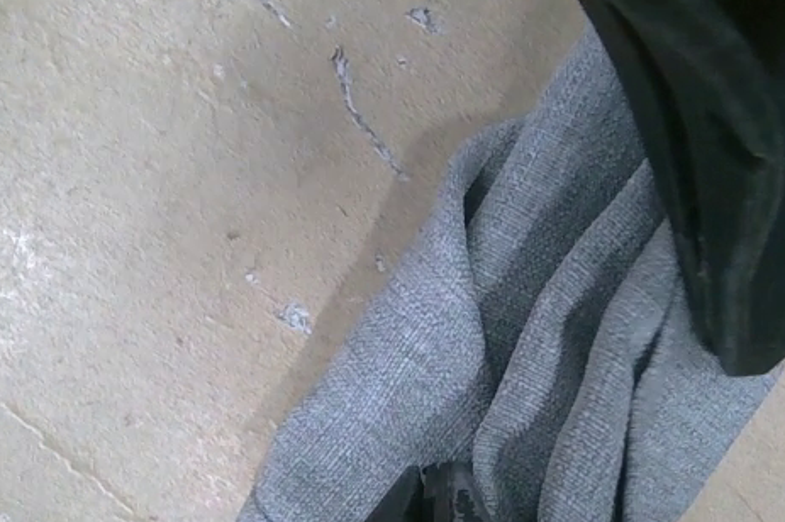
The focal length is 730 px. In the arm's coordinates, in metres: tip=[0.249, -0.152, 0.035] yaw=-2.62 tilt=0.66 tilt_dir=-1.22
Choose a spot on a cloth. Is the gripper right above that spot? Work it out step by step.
Cloth: at (521, 365)
Spot straight below the gripper: (428, 439)
Error right in the picture ≈ 0.017 m
Error up in the picture ≈ 0.023 m
Picture right, in the arm's axes = (cos(yaw), sin(yaw)) = (cos(-2.62), sin(-2.62)) = (-0.867, -0.498)
Picture up, in the arm's axes = (-sin(yaw), cos(yaw)) = (0.498, -0.867)
Move = error right × picture right + error up × picture up = 0.017 × (-0.867, -0.498) + 0.023 × (0.498, -0.867) = (-0.003, -0.028) m
New position = tip + move = (0.249, -0.152) + (-0.003, -0.028) = (0.246, -0.180) m
Length of the move = √((-0.003)² + (-0.028)²) = 0.028 m
Lined up (within 0.02 m)? 0.028 ≥ 0.02, so no
